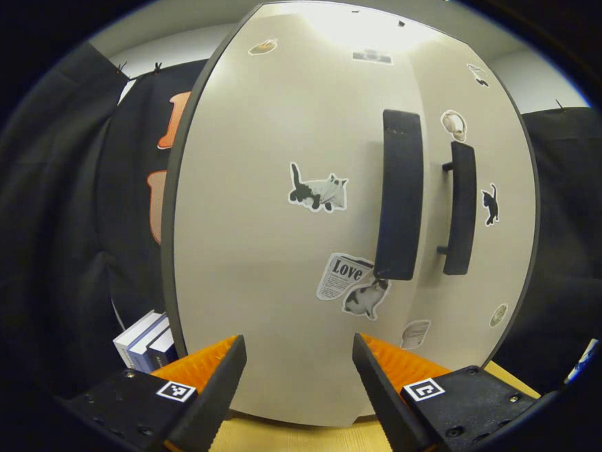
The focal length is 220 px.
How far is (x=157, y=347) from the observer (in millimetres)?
230

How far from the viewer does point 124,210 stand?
626mm

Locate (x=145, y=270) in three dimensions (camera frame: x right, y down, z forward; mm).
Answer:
(-587, 181, 663)

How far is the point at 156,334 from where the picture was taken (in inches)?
10.86

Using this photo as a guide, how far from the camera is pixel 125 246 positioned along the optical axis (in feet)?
2.079

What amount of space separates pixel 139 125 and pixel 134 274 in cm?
68.2

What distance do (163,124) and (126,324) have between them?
36.30 inches

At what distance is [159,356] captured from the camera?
222 mm

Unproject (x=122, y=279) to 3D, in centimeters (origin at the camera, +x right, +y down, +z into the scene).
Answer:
(-70.1, 22.5, 62.4)

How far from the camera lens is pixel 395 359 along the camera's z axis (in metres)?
0.096

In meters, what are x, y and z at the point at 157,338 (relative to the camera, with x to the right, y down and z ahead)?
(-0.243, 0.210, 0.264)

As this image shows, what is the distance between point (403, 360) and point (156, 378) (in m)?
0.133

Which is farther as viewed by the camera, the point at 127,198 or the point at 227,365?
the point at 127,198

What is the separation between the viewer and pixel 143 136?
0.622 m

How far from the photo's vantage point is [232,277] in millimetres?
199

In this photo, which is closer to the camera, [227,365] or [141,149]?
[227,365]

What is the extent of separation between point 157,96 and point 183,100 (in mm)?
177

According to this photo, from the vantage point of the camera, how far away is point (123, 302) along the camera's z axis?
61.5cm

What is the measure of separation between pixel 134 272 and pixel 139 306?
169 mm
